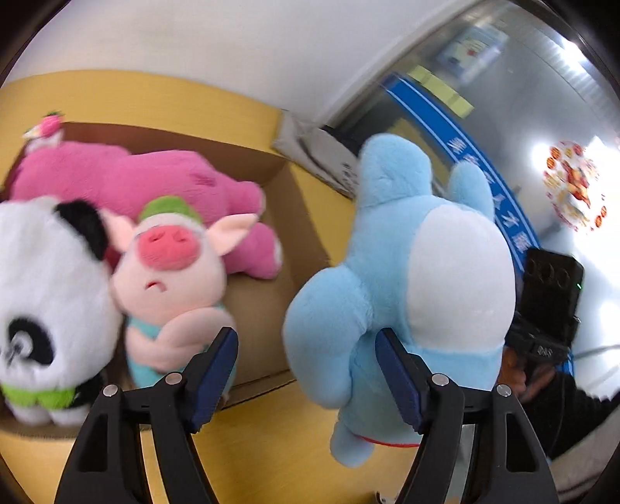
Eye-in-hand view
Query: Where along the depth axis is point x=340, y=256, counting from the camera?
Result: 52.0cm
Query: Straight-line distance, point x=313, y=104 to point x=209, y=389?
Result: 103.5cm
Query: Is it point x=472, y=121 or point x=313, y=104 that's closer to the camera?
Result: Point x=472, y=121
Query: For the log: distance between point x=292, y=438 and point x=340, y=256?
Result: 37.5cm
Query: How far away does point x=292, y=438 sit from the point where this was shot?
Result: 25.4cm
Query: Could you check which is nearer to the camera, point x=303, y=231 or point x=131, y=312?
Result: Point x=131, y=312
